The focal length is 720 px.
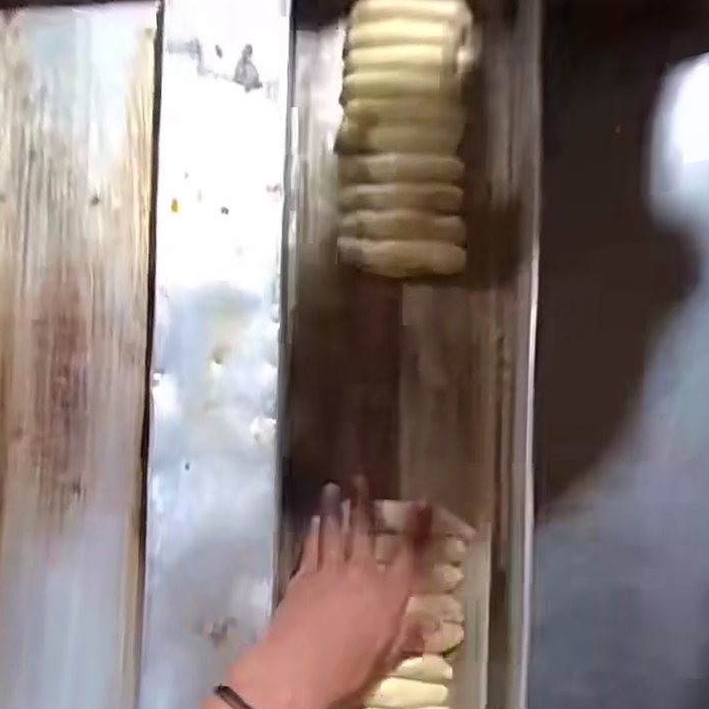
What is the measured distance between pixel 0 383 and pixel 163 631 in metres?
0.247

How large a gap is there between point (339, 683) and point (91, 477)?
0.263 meters

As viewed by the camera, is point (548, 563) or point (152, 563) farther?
point (548, 563)

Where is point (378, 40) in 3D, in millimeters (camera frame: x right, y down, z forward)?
(13, -230, 598)

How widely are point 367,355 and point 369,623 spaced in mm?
222

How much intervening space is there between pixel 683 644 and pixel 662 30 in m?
0.450

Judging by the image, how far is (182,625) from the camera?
457 millimetres

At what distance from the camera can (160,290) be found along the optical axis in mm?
517

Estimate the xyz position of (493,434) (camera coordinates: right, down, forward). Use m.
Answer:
(0.104, 0.064, 0.566)

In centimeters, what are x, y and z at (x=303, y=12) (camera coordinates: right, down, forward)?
(-4.6, -26.6, 62.9)

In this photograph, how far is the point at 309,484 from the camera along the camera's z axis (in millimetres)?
552

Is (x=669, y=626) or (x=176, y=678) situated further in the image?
(x=669, y=626)

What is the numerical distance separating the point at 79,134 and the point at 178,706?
461 millimetres

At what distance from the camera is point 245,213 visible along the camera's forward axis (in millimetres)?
531

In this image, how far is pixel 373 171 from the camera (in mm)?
584

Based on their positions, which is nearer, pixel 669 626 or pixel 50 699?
pixel 50 699

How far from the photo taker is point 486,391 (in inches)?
22.53

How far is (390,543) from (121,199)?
0.348 m

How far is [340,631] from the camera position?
16.19 inches

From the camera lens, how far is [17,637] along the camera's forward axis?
50.4cm

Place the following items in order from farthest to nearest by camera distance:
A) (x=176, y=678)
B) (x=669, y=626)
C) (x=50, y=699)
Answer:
1. (x=669, y=626)
2. (x=50, y=699)
3. (x=176, y=678)

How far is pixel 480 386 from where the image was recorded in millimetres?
573

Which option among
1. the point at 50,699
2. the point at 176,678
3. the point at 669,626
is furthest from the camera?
the point at 669,626
